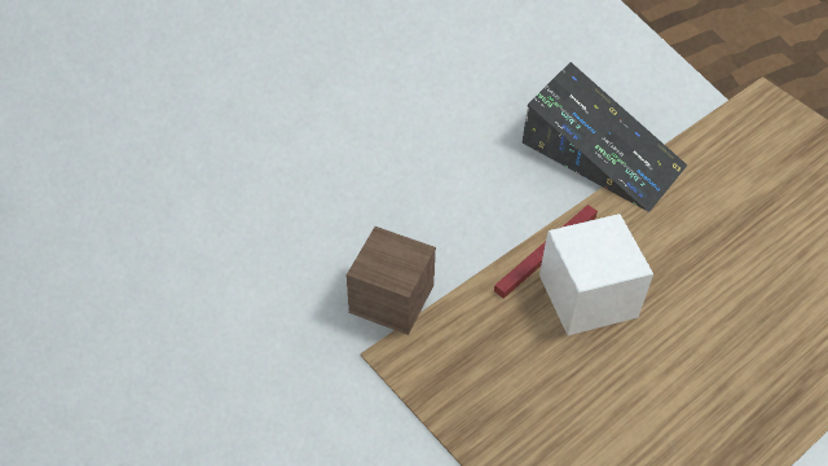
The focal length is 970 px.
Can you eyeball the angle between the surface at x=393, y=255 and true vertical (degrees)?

90 degrees

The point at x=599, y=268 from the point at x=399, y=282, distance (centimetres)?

13.0 centimeters

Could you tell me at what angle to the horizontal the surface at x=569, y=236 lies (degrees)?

0 degrees

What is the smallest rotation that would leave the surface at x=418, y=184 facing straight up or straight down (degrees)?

0 degrees

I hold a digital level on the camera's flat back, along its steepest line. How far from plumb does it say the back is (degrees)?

52 degrees

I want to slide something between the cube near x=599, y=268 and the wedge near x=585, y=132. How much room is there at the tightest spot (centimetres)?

5.7 centimeters

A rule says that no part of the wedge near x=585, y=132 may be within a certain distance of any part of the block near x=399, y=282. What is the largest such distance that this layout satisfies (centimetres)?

15.3 centimeters

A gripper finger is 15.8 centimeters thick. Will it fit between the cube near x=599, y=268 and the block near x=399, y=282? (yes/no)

No

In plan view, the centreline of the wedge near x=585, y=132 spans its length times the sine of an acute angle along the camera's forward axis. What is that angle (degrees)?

38 degrees

